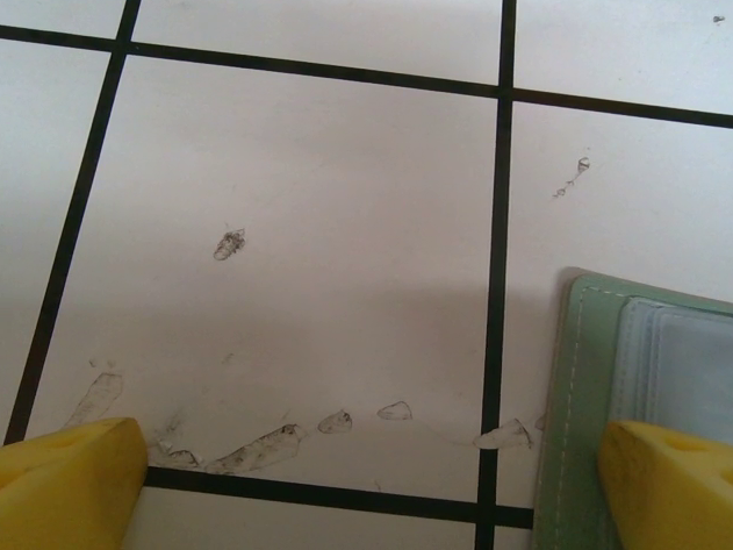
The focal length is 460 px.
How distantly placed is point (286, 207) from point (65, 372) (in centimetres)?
6.0

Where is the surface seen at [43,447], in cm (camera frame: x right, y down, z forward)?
(-5.5, 2.9, 7.7)

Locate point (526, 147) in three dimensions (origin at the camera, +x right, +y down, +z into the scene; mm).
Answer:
(40, -32, 115)

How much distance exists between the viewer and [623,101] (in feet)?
0.391

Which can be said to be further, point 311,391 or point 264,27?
point 264,27

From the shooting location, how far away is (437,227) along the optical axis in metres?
0.109

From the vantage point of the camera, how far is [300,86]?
0.116 m

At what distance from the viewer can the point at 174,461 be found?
0.095m

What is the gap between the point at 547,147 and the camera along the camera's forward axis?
0.378ft

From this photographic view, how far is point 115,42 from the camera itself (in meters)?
0.117

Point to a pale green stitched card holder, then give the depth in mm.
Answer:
[656,390], 102 mm

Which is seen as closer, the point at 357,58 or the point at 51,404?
the point at 51,404

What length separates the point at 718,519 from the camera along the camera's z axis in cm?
6.3

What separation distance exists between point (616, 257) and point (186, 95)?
0.112 meters

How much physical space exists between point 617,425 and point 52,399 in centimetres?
11.6

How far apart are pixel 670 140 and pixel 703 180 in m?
0.013

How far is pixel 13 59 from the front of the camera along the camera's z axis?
4.50 inches
